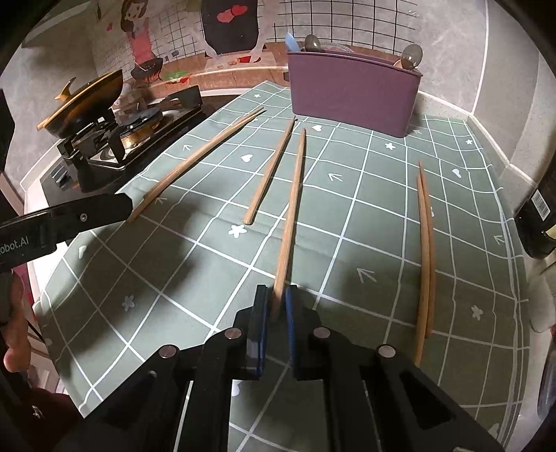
**Estimate the true distance between the spot at pixel (154,90) and the spot at pixel (115,167). A rough figure will do.**
around 52 cm

**Report the depth difference of the spot at pixel (377,122) with respect to the spot at pixel (418,261). A rough figure will do.**
around 11 cm

**In this picture, how far from the camera is the spot at pixel (115,167)? A rough figure will do.**
around 24 cm

**I need to know which of the spot at pixel (334,295) and the spot at pixel (154,90) is farther from the camera.**
the spot at pixel (154,90)

